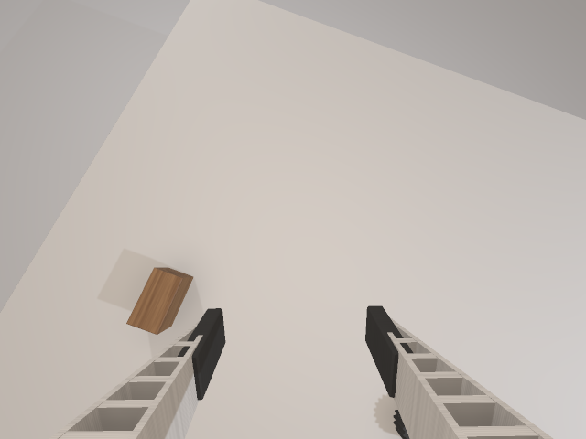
The surface at (417,25) lies at a distance from the block at (160,300) of about 172 centimetres.
When the block at (160,300) and the surface at (322,176) are compared by camera distance, the farther is the surface at (322,176).
Of the two, the surface at (184,147) and the surface at (118,47), the farther is the surface at (118,47).
The distance from the camera to the surface at (417,25) is 121 centimetres.
The distance between the lens and the surface at (394,178) is 29 centimetres.
In this image, the depth of the surface at (43,112) is roughly 93 centimetres.
